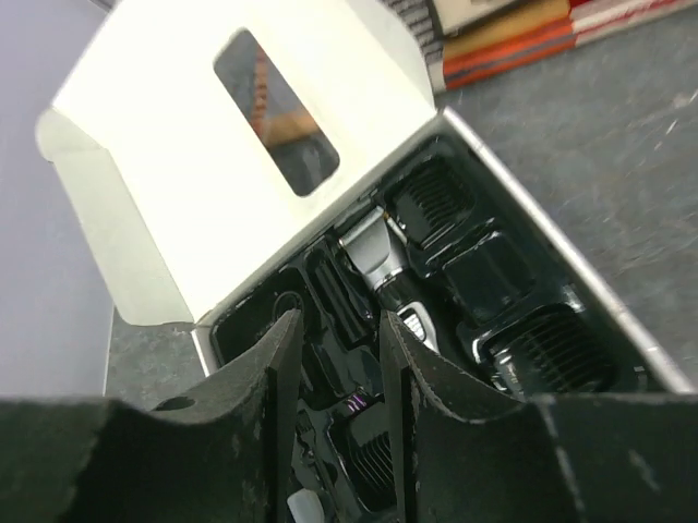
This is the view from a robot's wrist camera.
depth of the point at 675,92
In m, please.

roughly 0.264 meters

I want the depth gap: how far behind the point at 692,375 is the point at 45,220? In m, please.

roughly 0.320 meters

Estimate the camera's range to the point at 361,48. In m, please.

roughly 0.301 meters

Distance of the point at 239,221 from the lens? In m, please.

roughly 0.347 meters

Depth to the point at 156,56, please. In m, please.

roughly 0.368 meters

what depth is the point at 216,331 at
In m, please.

roughly 0.363 meters

